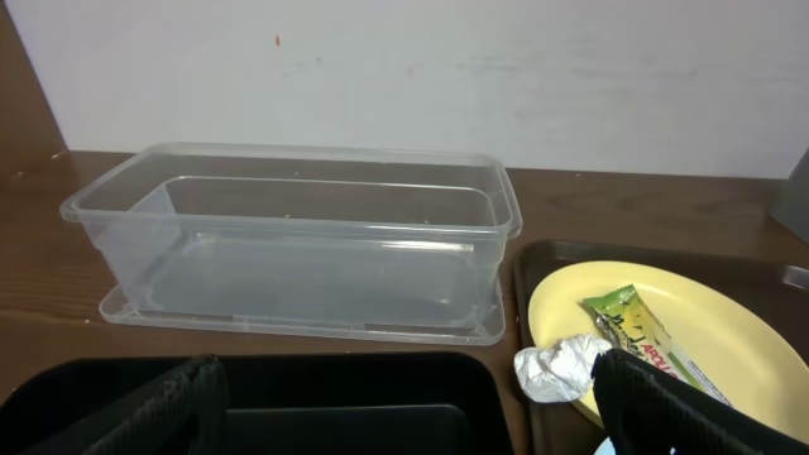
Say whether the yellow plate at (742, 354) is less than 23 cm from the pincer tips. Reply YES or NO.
NO
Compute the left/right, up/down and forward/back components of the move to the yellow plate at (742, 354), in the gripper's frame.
right 24.9 cm, down 14.5 cm and forward 16.0 cm
